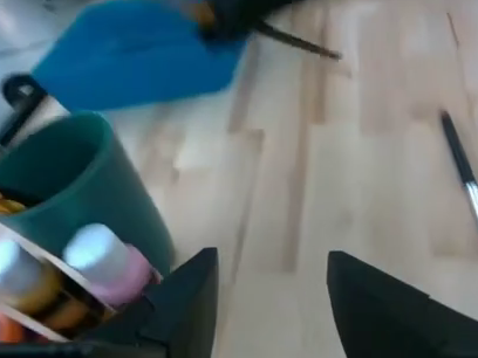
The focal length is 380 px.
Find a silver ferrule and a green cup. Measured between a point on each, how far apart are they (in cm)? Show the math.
Silver ferrule: pixel (473, 191), depth ≈ 25.7 cm
Green cup: pixel (67, 166), depth ≈ 25.9 cm
Difference in the image plane ≈ 27.9 cm
Depth difference = 25.9 - 25.7 = 0.2 cm
Distance = √(difference in the image plane² + depth difference²) = √(27.9² + 0.2²) = 27.9 cm
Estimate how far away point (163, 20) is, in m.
0.566
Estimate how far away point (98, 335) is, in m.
0.060
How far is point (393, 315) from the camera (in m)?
0.070
